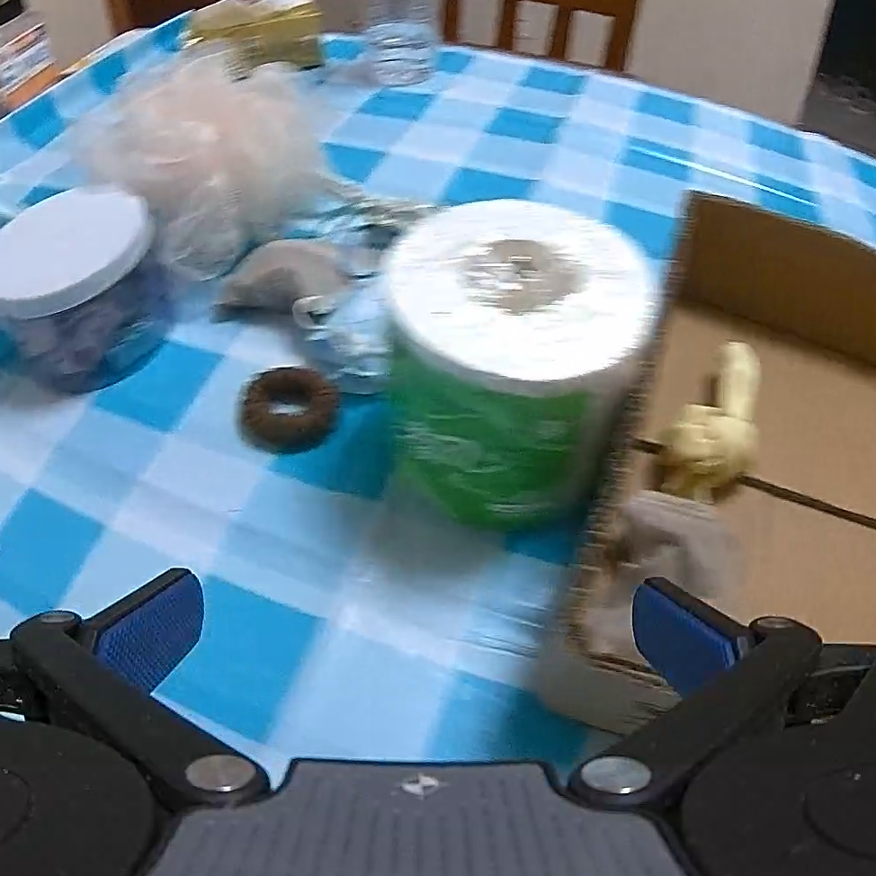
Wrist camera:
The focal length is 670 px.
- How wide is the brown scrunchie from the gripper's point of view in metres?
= 0.049
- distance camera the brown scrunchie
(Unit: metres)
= 0.322
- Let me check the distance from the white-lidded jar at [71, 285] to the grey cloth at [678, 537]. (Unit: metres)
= 0.286
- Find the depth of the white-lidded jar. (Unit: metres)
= 0.282
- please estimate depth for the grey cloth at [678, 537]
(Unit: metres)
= 0.233
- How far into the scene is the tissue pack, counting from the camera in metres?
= 0.541
